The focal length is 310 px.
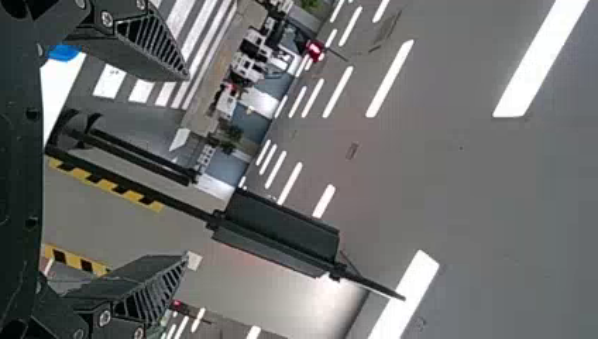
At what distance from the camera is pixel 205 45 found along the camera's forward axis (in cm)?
442.4

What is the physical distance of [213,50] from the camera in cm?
515.5

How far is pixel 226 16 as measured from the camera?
4.804 metres

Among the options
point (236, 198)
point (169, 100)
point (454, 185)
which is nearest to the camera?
point (236, 198)

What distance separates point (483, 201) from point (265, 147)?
740.8cm

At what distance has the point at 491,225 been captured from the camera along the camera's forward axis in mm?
1900

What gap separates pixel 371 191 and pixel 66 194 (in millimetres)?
2697

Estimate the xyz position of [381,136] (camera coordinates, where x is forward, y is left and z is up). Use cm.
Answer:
(372.0, -99.5, 38.3)

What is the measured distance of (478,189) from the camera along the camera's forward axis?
2103mm

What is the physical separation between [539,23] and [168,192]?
3.082m

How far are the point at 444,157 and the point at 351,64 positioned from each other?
4.040 meters

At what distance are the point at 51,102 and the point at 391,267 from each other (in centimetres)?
255.2

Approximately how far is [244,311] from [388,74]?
350.8 cm

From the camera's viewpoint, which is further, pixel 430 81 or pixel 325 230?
pixel 430 81

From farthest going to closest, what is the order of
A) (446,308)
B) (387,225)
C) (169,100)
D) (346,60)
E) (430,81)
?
1. (346,60)
2. (169,100)
3. (430,81)
4. (387,225)
5. (446,308)

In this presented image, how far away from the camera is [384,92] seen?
13.613 ft

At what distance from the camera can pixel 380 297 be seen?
2469 mm

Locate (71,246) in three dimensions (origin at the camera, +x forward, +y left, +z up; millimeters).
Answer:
(2053, 1551, -535)

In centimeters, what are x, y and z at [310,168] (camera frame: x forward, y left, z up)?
(549.0, -20.1, -1.8)

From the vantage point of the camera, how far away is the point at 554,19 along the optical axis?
216.3cm

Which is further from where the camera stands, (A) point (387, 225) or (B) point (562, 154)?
(A) point (387, 225)

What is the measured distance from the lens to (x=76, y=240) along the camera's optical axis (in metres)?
2.054

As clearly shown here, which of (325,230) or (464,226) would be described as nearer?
(325,230)
